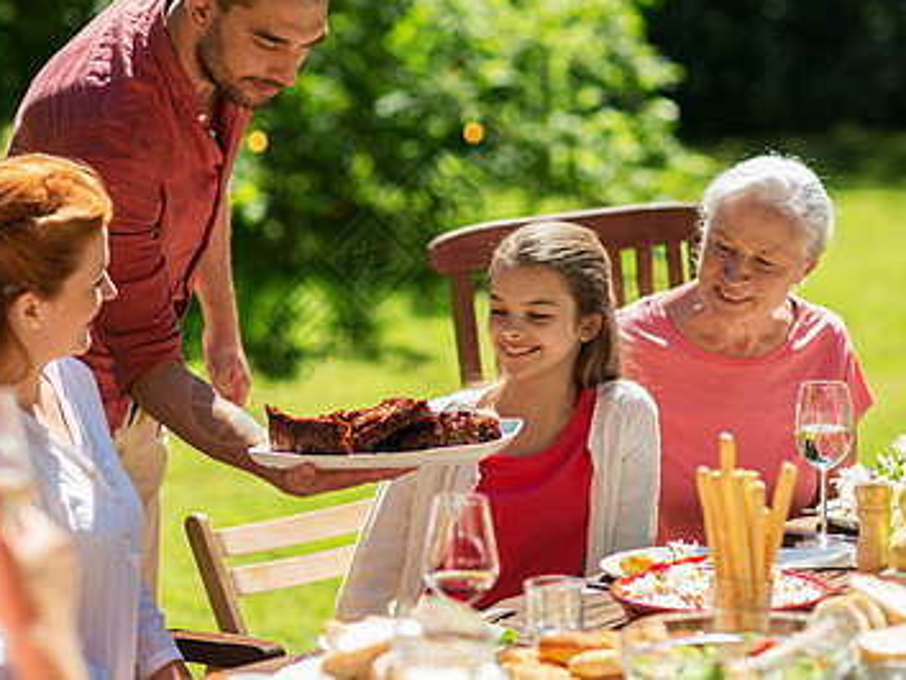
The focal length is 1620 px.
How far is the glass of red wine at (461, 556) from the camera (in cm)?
216.2
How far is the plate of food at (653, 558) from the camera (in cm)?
287.5
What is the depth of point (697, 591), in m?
2.629
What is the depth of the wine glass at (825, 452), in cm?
307.6
